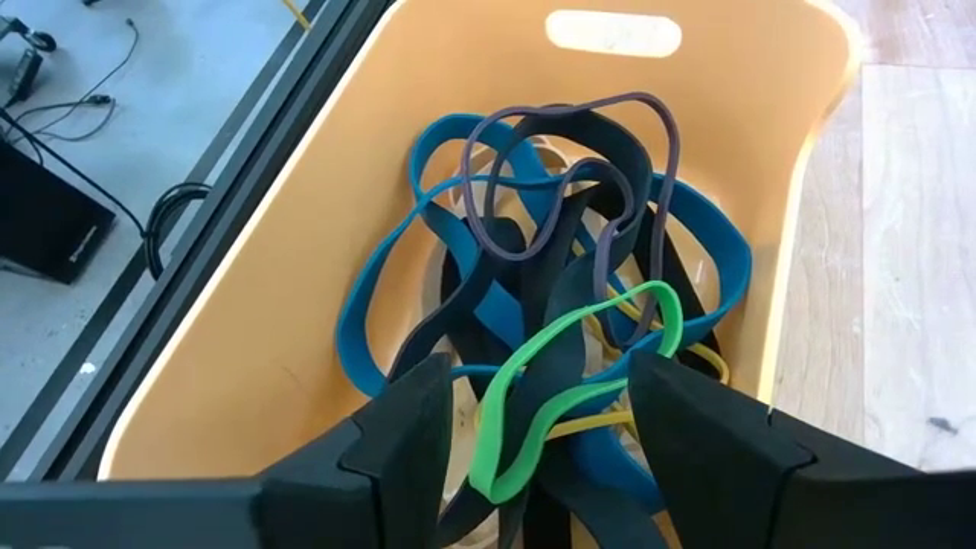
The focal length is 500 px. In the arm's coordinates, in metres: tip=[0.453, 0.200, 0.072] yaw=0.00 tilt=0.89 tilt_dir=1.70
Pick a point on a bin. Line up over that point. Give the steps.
Bin: at (246, 389)
Where the gripper would land: (545, 395)
Error right in the image ≈ -0.084 m
Error up in the image ≈ 0.005 m
Image right, in the arm's axes = (cos(yaw), sin(yaw)) = (cos(0.00), sin(0.00)) = (1.000, 0.000)
Image up, in the arm's axes = (-sin(yaw), cos(yaw)) = (0.000, 1.000)
Move = error right × image right + error up × image up = -0.084 × (1.000, 0.000) + 0.005 × (0.000, 1.000) = (-0.084, 0.005) m
Target = tip + move = (0.453, 0.200) + (-0.084, 0.005) = (0.369, 0.205) m
Distance to move = √((-0.084)² + 0.005²) = 0.084 m
Lined up to begin with (within 0.02 m)? 0.084 ≥ 0.02, so no
